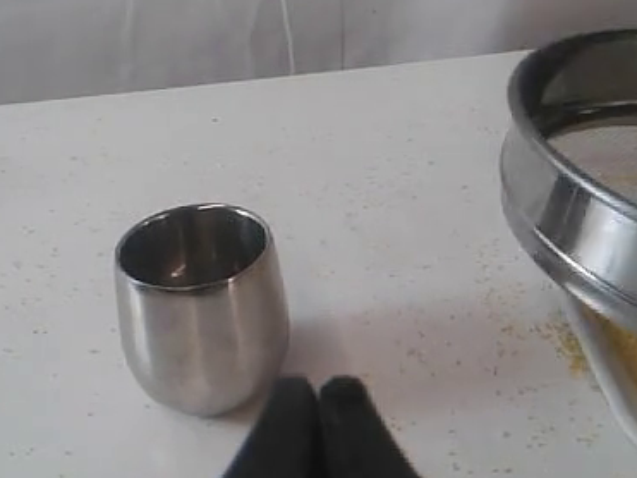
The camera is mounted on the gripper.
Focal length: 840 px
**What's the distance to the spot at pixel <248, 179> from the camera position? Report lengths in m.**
0.570m.

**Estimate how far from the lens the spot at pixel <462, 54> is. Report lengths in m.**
0.812m.

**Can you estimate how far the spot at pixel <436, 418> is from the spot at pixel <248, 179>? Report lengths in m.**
0.252m.

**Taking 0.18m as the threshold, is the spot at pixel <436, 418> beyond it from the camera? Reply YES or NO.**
YES.

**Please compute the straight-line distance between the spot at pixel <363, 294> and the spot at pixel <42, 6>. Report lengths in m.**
0.477m.

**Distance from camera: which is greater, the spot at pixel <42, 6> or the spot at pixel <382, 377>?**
The spot at pixel <42, 6>.

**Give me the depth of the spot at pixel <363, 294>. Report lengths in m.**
0.449m.

